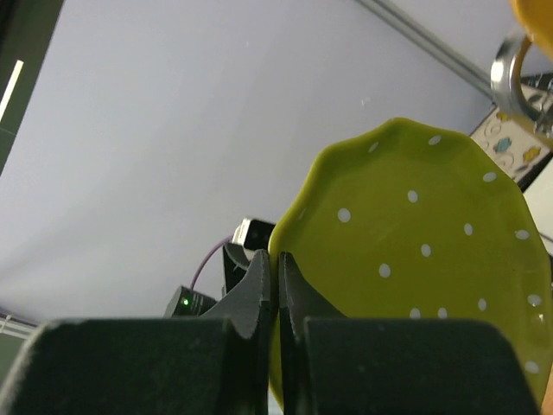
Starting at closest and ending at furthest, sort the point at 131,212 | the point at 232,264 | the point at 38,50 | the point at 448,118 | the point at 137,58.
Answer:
the point at 232,264
the point at 137,58
the point at 131,212
the point at 448,118
the point at 38,50

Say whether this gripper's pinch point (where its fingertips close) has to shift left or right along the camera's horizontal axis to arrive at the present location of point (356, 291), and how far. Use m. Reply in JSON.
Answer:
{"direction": "right", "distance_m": 0.042}

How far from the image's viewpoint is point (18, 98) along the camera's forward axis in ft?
7.513

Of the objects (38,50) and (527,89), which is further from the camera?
(38,50)

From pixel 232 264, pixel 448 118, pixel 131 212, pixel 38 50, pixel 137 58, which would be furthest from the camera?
pixel 38 50

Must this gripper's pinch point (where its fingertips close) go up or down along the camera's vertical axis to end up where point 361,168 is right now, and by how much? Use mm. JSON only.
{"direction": "up", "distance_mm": 43}

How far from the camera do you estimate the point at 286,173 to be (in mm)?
830

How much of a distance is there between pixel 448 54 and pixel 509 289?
0.775 metres

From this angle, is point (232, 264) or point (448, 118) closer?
point (232, 264)

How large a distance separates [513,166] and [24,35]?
2.859 metres

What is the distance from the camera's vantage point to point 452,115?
34.05 inches

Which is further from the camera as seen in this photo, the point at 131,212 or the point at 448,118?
the point at 448,118

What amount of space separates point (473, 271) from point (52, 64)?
0.831 meters

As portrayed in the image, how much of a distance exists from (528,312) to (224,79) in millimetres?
705

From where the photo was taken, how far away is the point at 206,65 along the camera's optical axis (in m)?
0.736

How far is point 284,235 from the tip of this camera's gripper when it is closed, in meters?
0.010

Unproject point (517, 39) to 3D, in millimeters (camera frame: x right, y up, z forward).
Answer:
(166, 120, 234)

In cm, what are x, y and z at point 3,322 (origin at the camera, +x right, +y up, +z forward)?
(-66.5, -26.7, 80.6)

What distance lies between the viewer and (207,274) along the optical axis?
867mm

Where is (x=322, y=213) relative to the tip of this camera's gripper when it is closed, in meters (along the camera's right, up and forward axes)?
(0.024, 0.018, 0.025)

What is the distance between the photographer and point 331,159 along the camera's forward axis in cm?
17.2

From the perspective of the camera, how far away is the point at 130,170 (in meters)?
0.769

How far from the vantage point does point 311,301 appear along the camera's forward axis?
0.282 ft

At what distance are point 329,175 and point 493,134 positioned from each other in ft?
2.436

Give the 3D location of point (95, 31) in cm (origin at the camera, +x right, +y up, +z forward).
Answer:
(-37.8, 36.8, 68.5)

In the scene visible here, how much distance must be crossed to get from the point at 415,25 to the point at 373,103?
0.191 m

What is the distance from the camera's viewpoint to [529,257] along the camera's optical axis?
8.38 inches
